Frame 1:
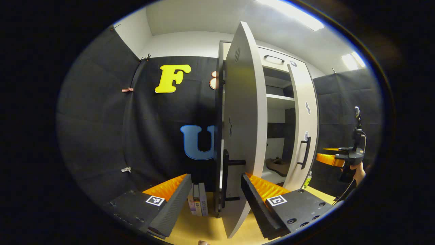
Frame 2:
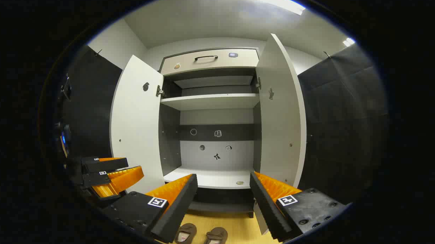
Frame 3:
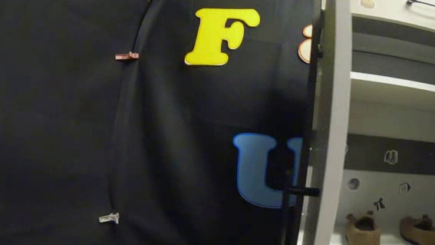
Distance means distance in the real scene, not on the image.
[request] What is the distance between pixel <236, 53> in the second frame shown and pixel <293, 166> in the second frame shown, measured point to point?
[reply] About 59.1 centimetres.
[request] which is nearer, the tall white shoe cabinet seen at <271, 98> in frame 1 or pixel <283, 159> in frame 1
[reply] The tall white shoe cabinet seen at <271, 98> in frame 1.
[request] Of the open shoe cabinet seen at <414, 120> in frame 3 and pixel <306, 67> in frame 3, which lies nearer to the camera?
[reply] The open shoe cabinet seen at <414, 120> in frame 3.
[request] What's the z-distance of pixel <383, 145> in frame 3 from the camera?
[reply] About 60.7 centimetres.
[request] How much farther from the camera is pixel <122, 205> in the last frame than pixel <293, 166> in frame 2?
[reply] 78.4 centimetres.
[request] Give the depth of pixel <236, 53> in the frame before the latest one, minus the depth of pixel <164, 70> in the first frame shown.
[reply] -32.1 centimetres.
